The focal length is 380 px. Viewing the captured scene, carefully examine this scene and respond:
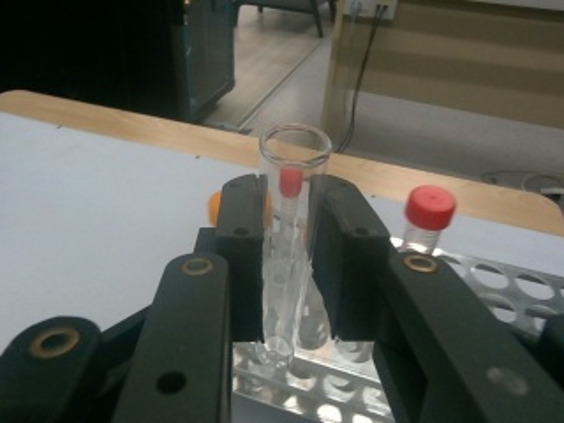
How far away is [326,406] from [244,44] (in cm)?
309.9

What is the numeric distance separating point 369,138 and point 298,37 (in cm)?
168.6

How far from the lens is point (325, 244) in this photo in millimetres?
89

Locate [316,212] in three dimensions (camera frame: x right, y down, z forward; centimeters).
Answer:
(0.8, 0.0, 8.8)

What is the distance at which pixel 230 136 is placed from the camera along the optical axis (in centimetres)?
52.2

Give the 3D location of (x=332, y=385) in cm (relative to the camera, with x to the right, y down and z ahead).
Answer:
(2.5, 8.6, 19.1)

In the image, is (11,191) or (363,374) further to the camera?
(11,191)

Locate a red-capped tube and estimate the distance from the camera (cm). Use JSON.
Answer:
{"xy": [425, 219], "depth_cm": 17.9}

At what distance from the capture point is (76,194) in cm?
37.5

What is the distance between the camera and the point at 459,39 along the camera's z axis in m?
1.290

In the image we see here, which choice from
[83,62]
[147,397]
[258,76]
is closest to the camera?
[147,397]

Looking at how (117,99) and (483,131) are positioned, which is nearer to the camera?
(117,99)

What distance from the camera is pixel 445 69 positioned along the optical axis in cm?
135.4

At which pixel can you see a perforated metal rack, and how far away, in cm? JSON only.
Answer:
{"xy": [504, 288], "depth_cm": 22.6}

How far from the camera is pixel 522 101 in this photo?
1.333 metres

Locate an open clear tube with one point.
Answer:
[291, 238]

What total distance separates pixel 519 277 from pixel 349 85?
137.0cm

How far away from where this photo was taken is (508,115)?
1.370 metres

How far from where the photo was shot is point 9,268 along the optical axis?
29.7 cm

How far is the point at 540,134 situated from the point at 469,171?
647 millimetres
